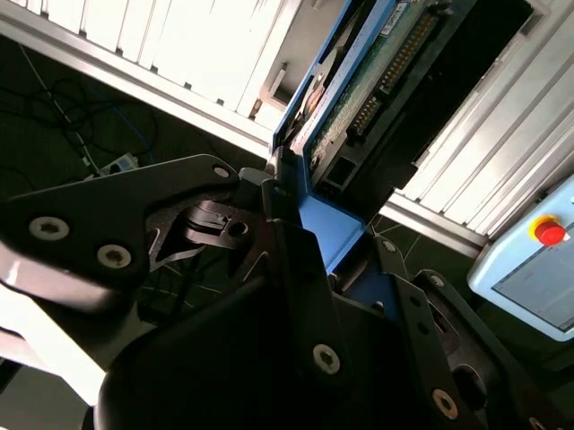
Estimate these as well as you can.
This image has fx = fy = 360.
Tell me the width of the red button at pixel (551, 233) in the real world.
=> 1.2 in
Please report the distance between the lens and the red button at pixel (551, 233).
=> 16.5 in
